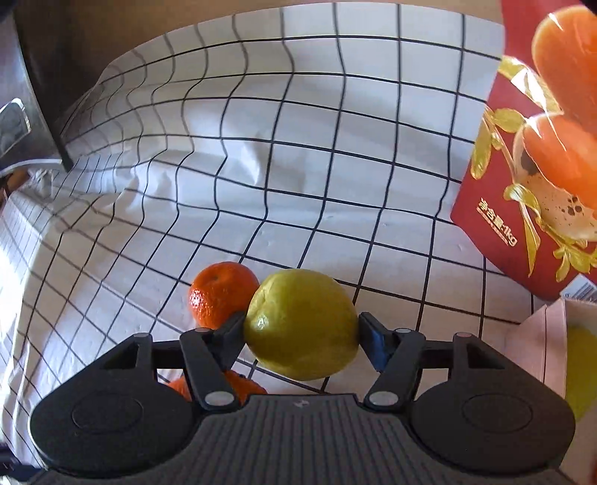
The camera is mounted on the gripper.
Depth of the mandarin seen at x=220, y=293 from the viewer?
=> 161 mm
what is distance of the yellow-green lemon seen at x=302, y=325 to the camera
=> 109 mm
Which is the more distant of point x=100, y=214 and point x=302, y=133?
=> point x=100, y=214
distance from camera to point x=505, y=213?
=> 148 mm
